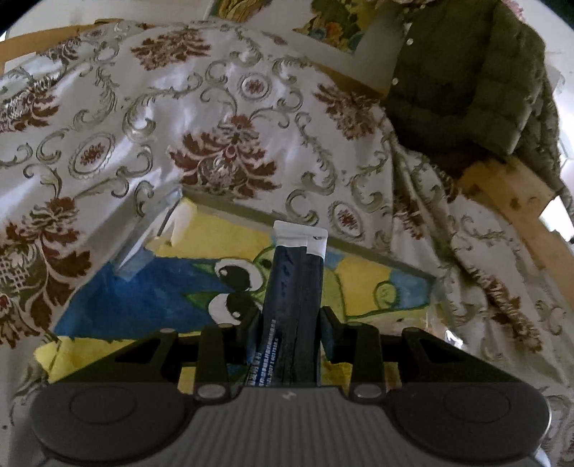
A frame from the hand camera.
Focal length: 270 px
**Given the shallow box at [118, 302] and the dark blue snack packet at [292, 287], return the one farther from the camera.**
the shallow box

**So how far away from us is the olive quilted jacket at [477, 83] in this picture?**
42.5 cm

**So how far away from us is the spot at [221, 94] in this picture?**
38.8 cm

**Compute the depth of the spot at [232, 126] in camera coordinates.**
38.9 cm

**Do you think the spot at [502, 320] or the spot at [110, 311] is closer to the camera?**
the spot at [110, 311]

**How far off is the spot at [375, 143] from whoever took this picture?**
51.7 cm

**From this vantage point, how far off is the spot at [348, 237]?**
36.5 cm

